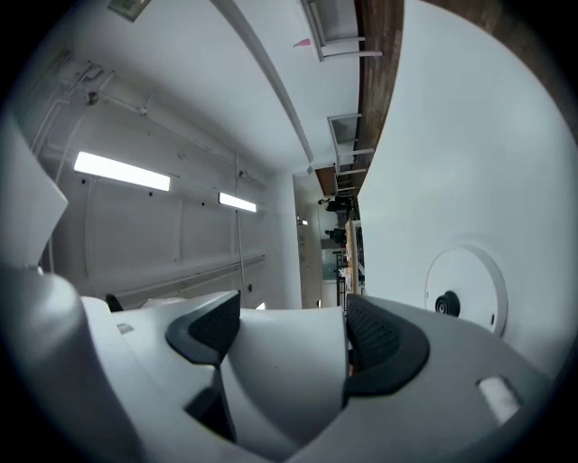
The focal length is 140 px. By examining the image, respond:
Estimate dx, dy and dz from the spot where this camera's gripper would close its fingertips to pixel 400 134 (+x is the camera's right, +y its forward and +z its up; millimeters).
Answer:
(222, 89, 239)

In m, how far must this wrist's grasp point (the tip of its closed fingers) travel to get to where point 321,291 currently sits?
5.789

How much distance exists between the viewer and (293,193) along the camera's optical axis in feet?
13.797

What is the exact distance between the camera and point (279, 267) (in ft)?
14.322

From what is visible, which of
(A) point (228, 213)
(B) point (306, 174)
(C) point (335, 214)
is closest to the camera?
(A) point (228, 213)

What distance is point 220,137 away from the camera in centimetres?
235.7

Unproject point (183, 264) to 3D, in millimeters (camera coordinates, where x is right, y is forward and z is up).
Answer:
(-1872, 1984, -628)

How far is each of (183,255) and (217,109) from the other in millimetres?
2547

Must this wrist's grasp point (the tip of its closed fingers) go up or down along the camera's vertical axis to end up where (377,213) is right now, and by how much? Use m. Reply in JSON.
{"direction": "up", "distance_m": 0.106}

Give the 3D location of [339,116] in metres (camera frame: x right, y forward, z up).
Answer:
(0.936, 2.170, 2.206)

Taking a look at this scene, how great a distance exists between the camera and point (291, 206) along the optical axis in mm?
4249

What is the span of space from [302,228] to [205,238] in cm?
362.9

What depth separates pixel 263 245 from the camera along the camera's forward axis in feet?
14.698

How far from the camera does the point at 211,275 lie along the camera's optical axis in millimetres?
2486

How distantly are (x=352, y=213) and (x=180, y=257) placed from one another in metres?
5.542

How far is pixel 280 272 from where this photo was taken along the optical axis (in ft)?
14.298

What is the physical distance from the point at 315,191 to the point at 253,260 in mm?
3483

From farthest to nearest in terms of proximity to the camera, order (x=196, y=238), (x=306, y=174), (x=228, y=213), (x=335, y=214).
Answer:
(x=335, y=214) > (x=306, y=174) > (x=228, y=213) > (x=196, y=238)

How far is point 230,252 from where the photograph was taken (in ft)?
10.360

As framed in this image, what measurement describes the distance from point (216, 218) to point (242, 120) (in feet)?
6.701

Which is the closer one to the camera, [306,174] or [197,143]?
[197,143]

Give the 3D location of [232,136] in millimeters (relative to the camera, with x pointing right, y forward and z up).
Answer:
(-1225, 2407, 1921)

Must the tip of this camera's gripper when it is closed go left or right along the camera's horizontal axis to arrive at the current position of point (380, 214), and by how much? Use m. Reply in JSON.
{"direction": "right", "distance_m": 0.309}

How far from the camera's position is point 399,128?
0.191 meters

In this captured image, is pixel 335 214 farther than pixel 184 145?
Yes

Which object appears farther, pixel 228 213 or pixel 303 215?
pixel 303 215

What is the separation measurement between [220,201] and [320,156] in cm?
301.2
